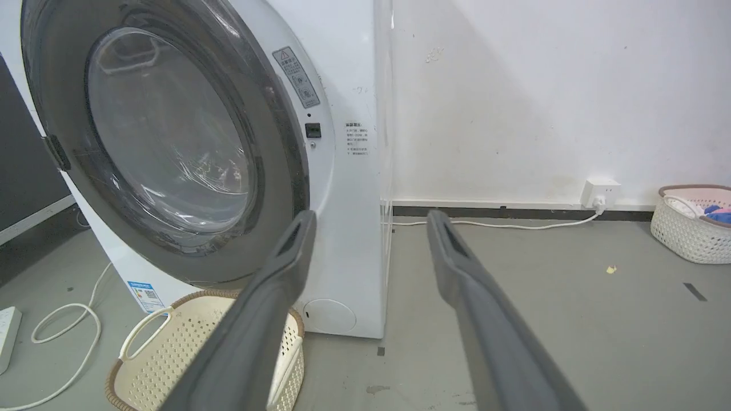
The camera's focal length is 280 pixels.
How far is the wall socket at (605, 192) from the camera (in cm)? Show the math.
Actual size ≈ 11.2 cm
Edge pixels: (582, 192), (619, 193)
Apparent size = √((619 - 582)² + (193 - 192)²) = 37 px
Distance = focal length × actual size / apparent size = 280 × 11.2 / 37 = 84.8 cm
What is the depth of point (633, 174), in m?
0.873
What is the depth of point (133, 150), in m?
0.481
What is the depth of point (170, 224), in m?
0.495
